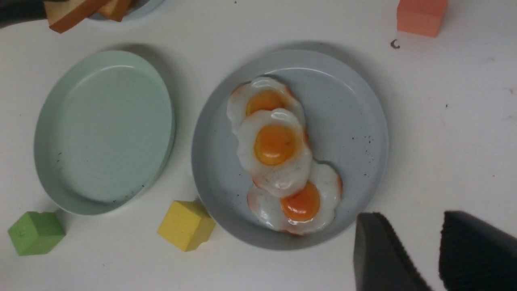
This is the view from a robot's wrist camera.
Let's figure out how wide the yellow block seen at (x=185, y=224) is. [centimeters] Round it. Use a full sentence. To grasp the yellow block seen at (x=185, y=224), the gripper must open about 5 cm.
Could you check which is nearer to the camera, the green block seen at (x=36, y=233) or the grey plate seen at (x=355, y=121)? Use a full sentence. When the green block seen at (x=36, y=233) and the grey plate seen at (x=355, y=121) are compared by distance to the camera, the closer is the grey plate.
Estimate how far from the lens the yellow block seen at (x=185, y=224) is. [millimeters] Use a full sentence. The yellow block seen at (x=185, y=224) is at a depth of 334 mm.
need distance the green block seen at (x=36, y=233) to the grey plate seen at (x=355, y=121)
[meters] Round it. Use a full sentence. The direct distance between the green block seen at (x=36, y=233) and the grey plate seen at (x=355, y=121) works out to 0.35 m.
